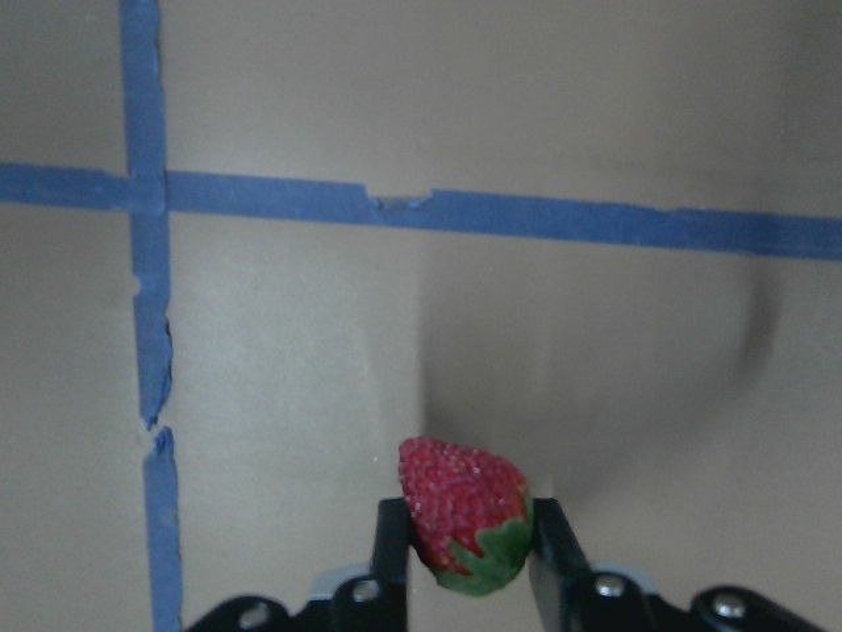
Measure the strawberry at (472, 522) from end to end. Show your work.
Real span: about 3.4 cm
Endpoints: (456, 445), (487, 593)
Apparent span = sqrt((487 - 456)^2 + (593 - 445)^2) = 151 px
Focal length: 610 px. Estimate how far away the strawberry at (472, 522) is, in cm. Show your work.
Distance = focal length * real span / apparent span = 610 * 3.4 / 151 = 13.7 cm
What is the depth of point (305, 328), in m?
0.158
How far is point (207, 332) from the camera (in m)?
0.160
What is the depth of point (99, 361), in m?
0.163
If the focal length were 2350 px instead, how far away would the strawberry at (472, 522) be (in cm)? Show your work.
Distance = focal length * real span / apparent span = 2350 * 3.4 / 151 = 52.9 cm
